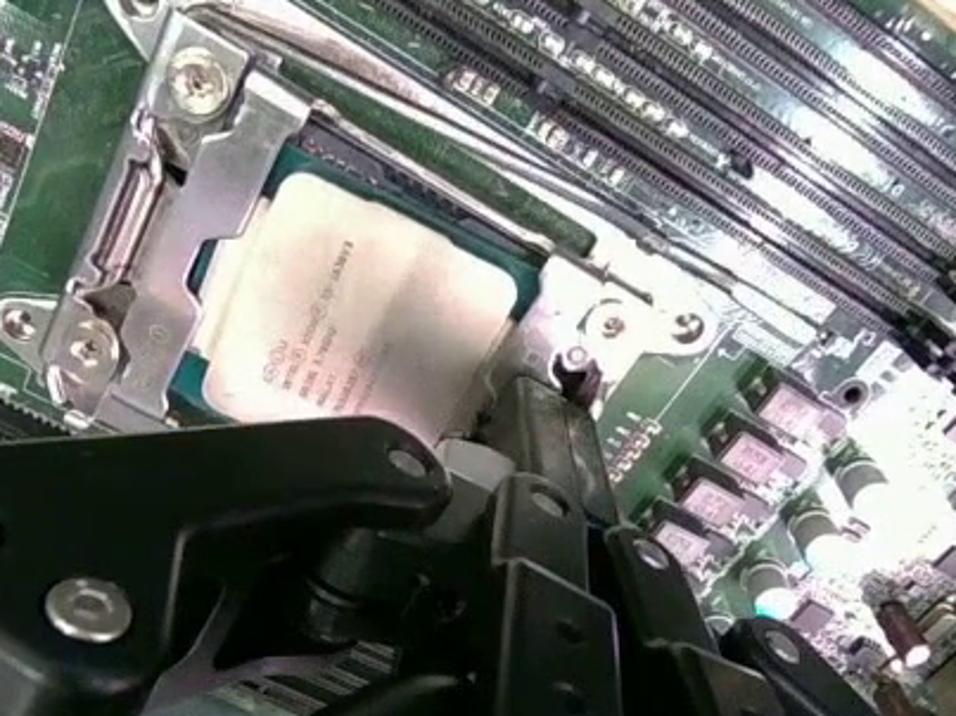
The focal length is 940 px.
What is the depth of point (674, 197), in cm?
14.2
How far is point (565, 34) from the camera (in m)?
0.129
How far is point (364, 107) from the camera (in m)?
0.134
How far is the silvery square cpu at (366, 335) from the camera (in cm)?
14.5
